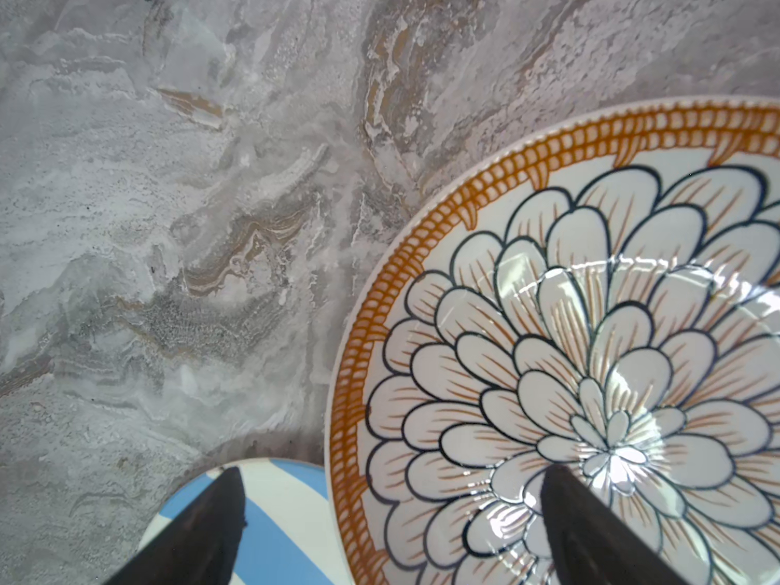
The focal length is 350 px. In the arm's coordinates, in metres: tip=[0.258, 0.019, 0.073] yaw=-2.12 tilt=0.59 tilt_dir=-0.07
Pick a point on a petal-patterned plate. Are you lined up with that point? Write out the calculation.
Petal-patterned plate: pixel (645, 360)
Spot straight below the gripper: (423, 423)
Offset right in the image ≈ 0.083 m
Offset up in the image ≈ 0.026 m
Image right, in the arm's axes = (cos(yaw), sin(yaw)) = (cos(-2.12), sin(-2.12)) = (-0.522, -0.853)
Image up, in the arm's axes = (-sin(yaw), cos(yaw)) = (0.853, -0.522)
Move = offset right · image right + offset up · image up = 0.083 · (-0.522, -0.853) + 0.026 · (0.853, -0.522) = (-0.021, -0.084) m
Goal = tip + move = (0.258, 0.019) + (-0.021, -0.084) = (0.237, -0.065) m
Length of the move = √((-0.021)² + (-0.084)²) = 0.087 m
Lined up (within 0.02 m)? 0.087 ≥ 0.02, so no
